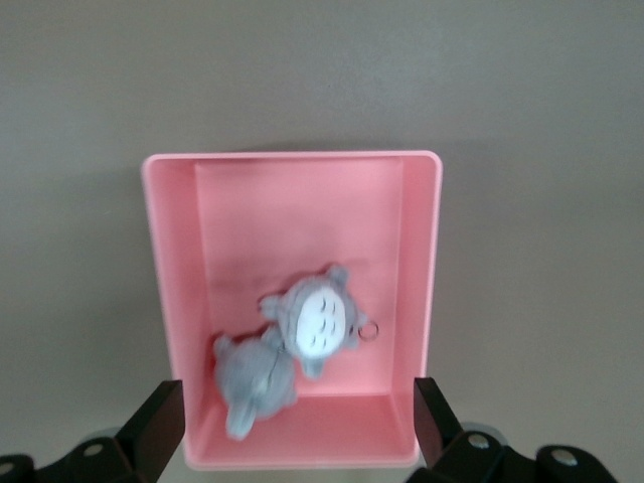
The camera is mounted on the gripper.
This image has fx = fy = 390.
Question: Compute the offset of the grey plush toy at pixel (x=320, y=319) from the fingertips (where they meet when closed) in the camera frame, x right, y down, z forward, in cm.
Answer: (0.7, 1.6, 22.5)

